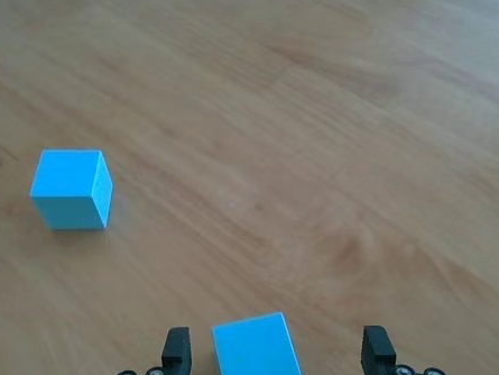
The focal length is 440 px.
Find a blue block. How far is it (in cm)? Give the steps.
Position in the image: (258, 363)
Opposite edges: (220, 371), (295, 355)
Span in pixels = sqrt((295 - 220)**2 + (371 - 355)**2) = 77 px
Real span ~ 3.0 cm
Depth = focal length * real span / span in pixels = 440 * 3.0 / 77 = 17.1 cm
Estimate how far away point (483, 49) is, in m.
0.333
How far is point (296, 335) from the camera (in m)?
0.208
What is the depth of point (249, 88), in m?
0.302
